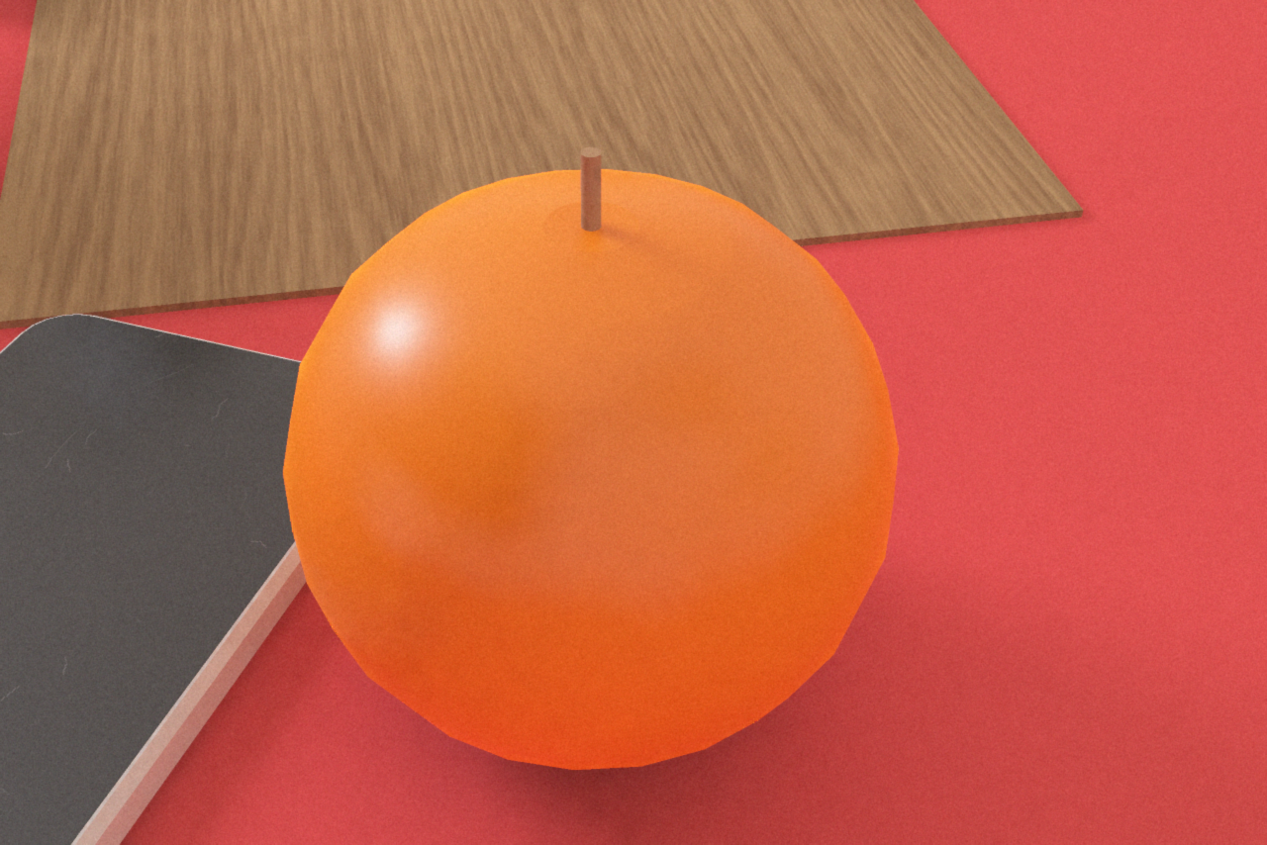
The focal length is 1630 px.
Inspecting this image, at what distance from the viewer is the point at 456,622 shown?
189 millimetres

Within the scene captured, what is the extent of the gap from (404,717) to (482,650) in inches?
2.06

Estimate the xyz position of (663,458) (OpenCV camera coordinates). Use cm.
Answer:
(0.3, 0.4, 18.4)

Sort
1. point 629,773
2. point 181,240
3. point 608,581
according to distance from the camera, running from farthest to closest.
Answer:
1. point 181,240
2. point 629,773
3. point 608,581

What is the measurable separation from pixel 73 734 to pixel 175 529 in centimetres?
4.2

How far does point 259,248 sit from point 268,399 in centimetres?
6.0

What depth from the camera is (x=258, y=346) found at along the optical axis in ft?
1.01

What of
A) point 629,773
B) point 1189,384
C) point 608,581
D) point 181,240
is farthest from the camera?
point 181,240

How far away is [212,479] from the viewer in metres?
0.27

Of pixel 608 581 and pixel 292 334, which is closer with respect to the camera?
pixel 608 581

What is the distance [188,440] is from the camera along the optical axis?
273 mm

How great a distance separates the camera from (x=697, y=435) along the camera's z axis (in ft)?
0.61

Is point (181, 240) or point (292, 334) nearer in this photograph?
point (292, 334)

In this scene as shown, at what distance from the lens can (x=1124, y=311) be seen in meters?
0.32

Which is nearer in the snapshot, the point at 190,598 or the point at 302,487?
the point at 302,487

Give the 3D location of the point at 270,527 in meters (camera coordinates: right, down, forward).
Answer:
(-0.057, 0.017, 0.256)

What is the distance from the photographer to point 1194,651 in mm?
249

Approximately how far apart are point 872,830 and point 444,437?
0.08m

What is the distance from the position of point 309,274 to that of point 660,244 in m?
0.14

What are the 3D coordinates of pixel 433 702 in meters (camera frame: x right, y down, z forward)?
(-0.025, 0.035, 0.202)

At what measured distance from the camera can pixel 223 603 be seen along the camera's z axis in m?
0.24

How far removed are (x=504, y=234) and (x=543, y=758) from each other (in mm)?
66

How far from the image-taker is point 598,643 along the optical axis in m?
0.19
